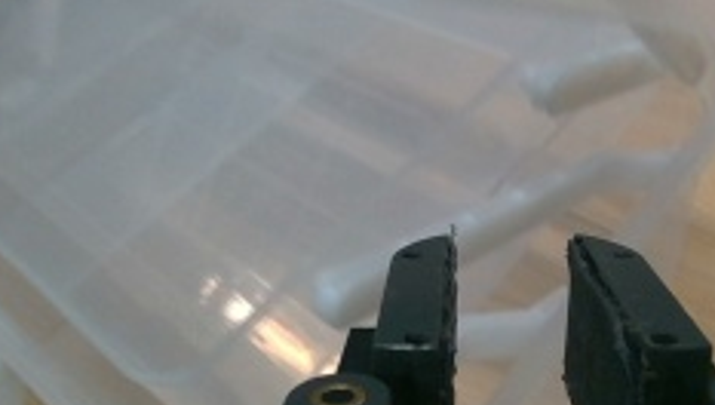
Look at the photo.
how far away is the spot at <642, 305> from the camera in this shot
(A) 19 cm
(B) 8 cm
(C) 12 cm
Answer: (B) 8 cm
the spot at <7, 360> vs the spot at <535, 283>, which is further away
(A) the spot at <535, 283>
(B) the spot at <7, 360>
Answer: (A) the spot at <535, 283>
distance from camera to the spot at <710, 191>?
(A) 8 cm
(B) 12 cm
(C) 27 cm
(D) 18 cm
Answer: (C) 27 cm
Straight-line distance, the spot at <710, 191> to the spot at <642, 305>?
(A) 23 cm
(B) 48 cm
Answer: (A) 23 cm
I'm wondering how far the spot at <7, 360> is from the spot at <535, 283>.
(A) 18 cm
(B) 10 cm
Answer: (A) 18 cm
